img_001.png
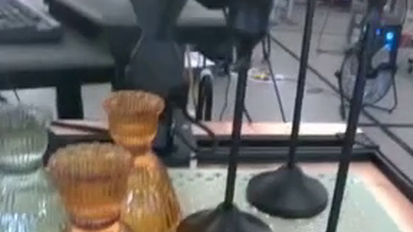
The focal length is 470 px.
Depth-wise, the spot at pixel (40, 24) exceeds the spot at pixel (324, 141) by thirty-three centimetres.
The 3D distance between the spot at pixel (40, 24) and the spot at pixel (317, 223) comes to ninety-six centimetres.
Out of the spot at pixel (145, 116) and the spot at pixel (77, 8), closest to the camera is the spot at pixel (145, 116).
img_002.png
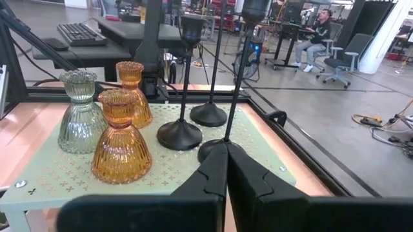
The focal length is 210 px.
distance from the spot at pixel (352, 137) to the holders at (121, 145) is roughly three hundred thirteen centimetres
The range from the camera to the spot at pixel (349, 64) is four hundred forty-six centimetres.
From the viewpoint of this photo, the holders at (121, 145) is twenty-three centimetres away.
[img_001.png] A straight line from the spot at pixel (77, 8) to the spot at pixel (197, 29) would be thirty-one centimetres long.
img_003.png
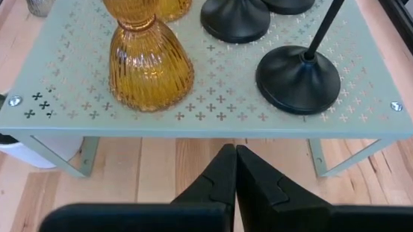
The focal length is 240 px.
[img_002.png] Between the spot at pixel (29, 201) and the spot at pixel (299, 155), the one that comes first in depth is the spot at pixel (29, 201).
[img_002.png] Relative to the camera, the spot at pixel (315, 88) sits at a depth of four hundred seventeen centimetres.
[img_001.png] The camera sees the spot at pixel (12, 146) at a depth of twenty-seven centimetres.
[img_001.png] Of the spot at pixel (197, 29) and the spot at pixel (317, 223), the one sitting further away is the spot at pixel (197, 29).
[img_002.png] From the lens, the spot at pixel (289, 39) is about five hundred twenty-five centimetres away.
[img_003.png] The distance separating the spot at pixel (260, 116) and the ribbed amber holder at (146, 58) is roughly nine centimetres.
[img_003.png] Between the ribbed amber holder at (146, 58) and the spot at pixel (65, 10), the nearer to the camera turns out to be the ribbed amber holder at (146, 58).
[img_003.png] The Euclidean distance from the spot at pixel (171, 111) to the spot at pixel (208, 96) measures three centimetres.
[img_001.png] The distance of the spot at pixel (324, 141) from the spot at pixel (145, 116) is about fifty-six centimetres.
